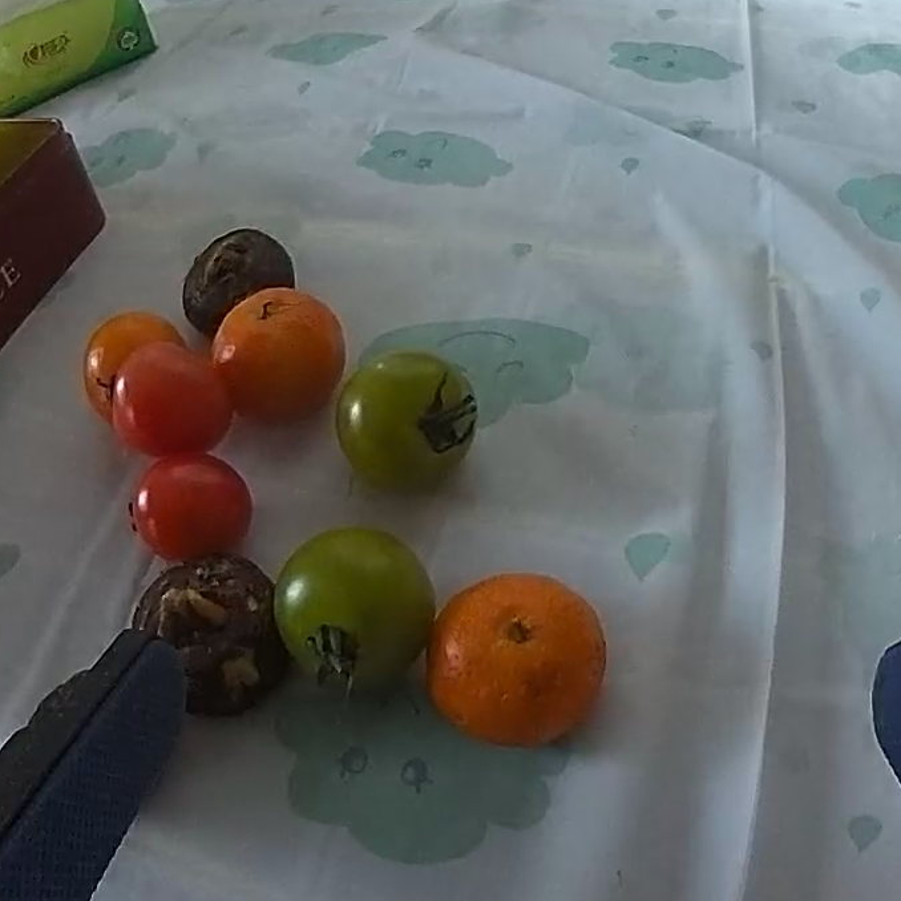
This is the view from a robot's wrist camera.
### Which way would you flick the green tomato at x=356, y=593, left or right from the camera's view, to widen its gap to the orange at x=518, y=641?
Left.

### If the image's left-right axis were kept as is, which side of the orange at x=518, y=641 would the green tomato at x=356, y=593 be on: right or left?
Left.

